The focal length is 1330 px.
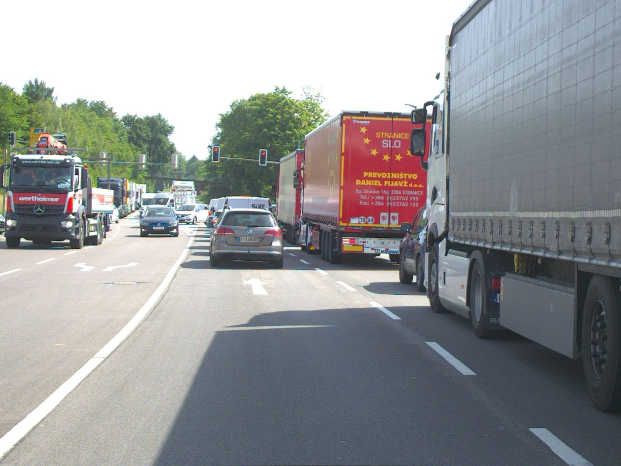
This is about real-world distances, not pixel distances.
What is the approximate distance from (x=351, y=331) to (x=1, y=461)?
872cm

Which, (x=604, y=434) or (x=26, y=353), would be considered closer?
(x=604, y=434)

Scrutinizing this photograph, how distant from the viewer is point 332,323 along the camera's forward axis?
57.6ft

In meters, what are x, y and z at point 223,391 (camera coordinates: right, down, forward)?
(-0.72, 1.31, 11.10)

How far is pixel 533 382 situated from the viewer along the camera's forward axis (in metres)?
11.9

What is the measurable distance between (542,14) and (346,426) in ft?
16.4

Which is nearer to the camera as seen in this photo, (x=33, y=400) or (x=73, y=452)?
(x=73, y=452)

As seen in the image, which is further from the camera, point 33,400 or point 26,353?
point 26,353

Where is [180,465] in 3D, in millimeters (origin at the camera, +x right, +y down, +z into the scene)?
(-777, 1385, 7976)

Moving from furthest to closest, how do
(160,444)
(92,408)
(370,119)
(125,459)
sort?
(370,119) > (92,408) > (160,444) > (125,459)

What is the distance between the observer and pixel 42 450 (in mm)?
8420

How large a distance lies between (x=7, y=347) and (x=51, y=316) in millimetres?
3883

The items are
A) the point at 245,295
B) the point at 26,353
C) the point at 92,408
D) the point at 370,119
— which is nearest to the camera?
the point at 92,408

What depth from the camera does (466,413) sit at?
9974 millimetres

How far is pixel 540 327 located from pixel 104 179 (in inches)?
1459

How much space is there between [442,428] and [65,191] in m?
36.6

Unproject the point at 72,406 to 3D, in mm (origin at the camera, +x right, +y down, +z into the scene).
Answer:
(-1832, 1328, 10263)

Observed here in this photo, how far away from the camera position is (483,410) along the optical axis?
10237mm

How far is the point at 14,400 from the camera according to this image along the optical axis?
10.5m

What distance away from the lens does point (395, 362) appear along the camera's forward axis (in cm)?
1344

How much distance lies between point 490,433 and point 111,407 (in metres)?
2.94

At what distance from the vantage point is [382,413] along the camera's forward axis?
32.9 ft

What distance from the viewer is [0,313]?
1849 cm
